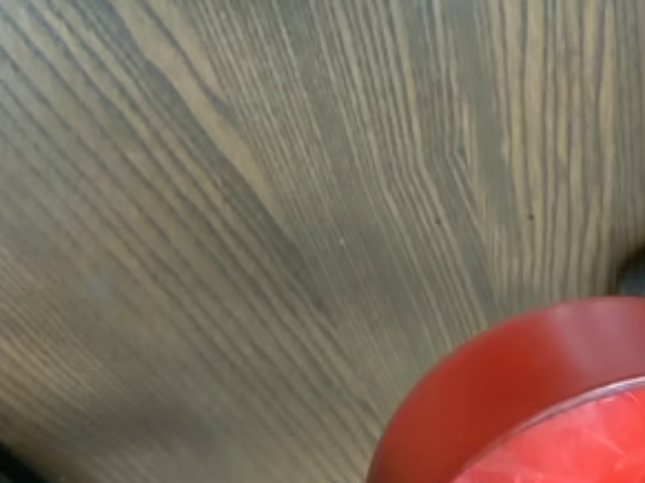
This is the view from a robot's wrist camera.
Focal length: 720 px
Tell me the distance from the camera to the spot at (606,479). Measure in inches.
4.0 in
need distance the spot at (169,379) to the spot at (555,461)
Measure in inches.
13.0 in
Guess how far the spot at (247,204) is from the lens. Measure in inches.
13.1 in
